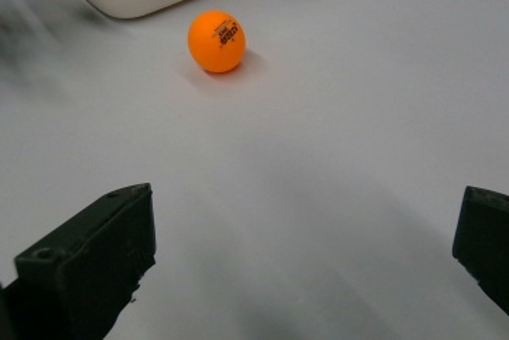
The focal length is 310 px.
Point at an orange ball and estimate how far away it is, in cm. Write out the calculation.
Location: (215, 34)
Edge pixels: (188, 41), (245, 41)
Size in the image = 245 - 188 = 57 px
Physical size ≈ 3.8 cm
Distance from the camera = focal length · physical size / size in the image = 310 · 3.8 / 57 = 20.7 cm
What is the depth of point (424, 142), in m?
0.18
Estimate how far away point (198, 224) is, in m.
0.15
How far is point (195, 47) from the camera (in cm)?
20.5
